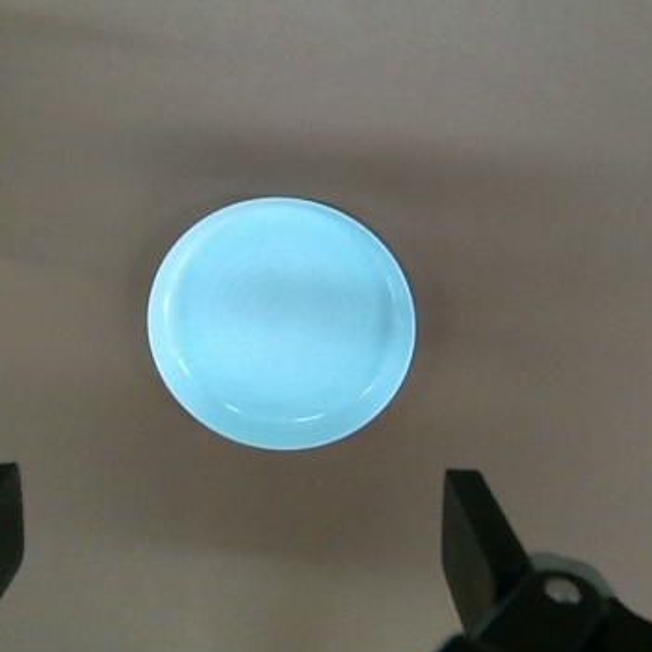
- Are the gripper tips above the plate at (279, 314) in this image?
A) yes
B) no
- B)
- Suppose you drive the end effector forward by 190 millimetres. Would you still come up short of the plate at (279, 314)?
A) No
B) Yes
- B)
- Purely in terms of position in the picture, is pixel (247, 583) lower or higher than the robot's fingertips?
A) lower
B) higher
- A)
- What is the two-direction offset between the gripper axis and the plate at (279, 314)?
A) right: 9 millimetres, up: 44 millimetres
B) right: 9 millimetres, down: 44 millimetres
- B)
